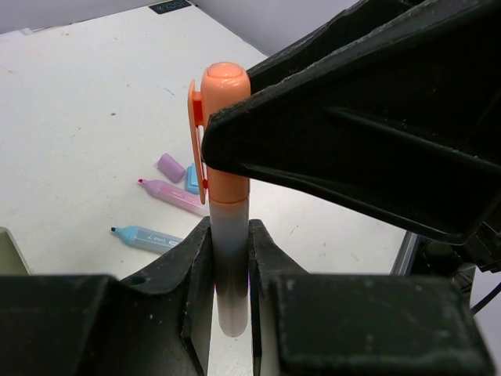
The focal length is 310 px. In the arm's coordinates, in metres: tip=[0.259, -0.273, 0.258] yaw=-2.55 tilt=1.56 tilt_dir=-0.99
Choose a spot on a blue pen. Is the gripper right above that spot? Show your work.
Blue pen: at (142, 238)
Going straight down, the gripper lands at: (233, 225)
Error right in the picture ≈ -0.054 m
Error up in the picture ≈ 0.104 m (measured in the arm's xy plane; from this camera angle, the point appears below the landing spot)
Picture right, in the arm's axes = (cos(yaw), sin(yaw)) = (cos(-2.55), sin(-2.55)) = (-0.830, -0.558)
Picture up, in the arm's axes = (-sin(yaw), cos(yaw)) = (0.558, -0.830)
Move = error right × picture right + error up × picture up = -0.054 × (-0.830, -0.558) + 0.104 × (0.558, -0.830) = (0.103, -0.056) m
Goal = tip + move = (0.259, -0.273) + (0.103, -0.056) = (0.362, -0.329) m
Distance to move = √(0.103² + (-0.056)²) = 0.117 m
Lined up (within 0.02 m)? 0.117 ≥ 0.02, so no
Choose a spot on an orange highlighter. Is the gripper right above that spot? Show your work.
Orange highlighter: at (225, 85)
Going straight down, the gripper lands at: (233, 225)
Error right in the picture ≈ -0.024 m
Error up in the picture ≈ -0.003 m
Picture right, in the arm's axes = (cos(yaw), sin(yaw)) = (cos(-2.55), sin(-2.55)) = (-0.830, -0.558)
Picture up, in the arm's axes = (-sin(yaw), cos(yaw)) = (0.558, -0.830)
Move = error right × picture right + error up × picture up = -0.024 × (-0.830, -0.558) + (-0.003) × (0.558, -0.830) = (0.018, 0.016) m
Goal = tip + move = (0.259, -0.273) + (0.018, 0.016) = (0.277, -0.257) m
Distance to move = √(0.018² + 0.016²) = 0.024 m
Lined up (within 0.02 m)? 0.024 ≥ 0.02, so no
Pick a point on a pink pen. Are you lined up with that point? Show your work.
Pink pen: at (160, 189)
Going straight down, the gripper lands at: (233, 225)
Error right in the picture ≈ -0.045 m
Error up in the picture ≈ 0.176 m
Picture right, in the arm's axes = (cos(yaw), sin(yaw)) = (cos(-2.55), sin(-2.55)) = (-0.830, -0.558)
Picture up, in the arm's axes = (-sin(yaw), cos(yaw)) = (0.558, -0.830)
Move = error right × picture right + error up × picture up = -0.045 × (-0.830, -0.558) + 0.176 × (0.558, -0.830) = (0.136, -0.121) m
Goal = tip + move = (0.259, -0.273) + (0.136, -0.121) = (0.395, -0.394) m
Distance to move = √(0.136² + (-0.121)²) = 0.182 m
Lined up (within 0.02 m)? 0.182 ≥ 0.02, so no
